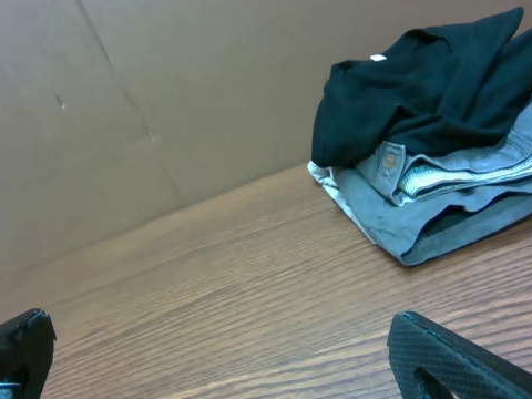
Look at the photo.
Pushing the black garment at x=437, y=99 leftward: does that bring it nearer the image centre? Yes
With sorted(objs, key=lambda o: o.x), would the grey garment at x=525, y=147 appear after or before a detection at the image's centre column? After
